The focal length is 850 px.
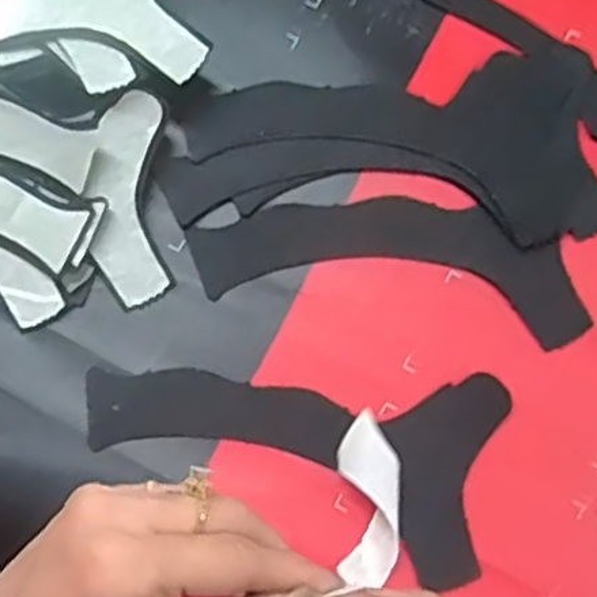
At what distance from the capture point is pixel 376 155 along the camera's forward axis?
0.415 m

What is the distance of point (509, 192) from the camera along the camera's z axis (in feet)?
1.342

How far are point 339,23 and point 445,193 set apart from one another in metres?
0.102

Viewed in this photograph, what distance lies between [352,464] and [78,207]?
0.550 ft

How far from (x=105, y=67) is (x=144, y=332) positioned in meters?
0.120

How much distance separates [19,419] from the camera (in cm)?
37.6

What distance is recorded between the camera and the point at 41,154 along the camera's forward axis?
38.3 centimetres

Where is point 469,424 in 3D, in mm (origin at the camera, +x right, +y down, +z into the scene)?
(78, 58, 389)

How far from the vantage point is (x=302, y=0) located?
432mm

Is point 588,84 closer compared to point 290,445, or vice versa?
point 290,445

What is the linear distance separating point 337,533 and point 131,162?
191 mm

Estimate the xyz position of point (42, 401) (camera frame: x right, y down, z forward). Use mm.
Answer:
(-115, 47, 378)

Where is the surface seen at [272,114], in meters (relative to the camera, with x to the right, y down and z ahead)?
(-0.013, -0.090, 0.418)

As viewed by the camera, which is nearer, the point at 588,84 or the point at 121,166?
the point at 121,166

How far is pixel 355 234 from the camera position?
407 millimetres

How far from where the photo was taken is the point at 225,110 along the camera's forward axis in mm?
418

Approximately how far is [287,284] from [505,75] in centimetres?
15.1

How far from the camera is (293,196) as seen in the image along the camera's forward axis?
1.346 feet

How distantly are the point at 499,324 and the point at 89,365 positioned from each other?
0.626 feet

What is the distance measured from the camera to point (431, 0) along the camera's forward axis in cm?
43.7

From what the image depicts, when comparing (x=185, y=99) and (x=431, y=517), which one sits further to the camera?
(x=185, y=99)
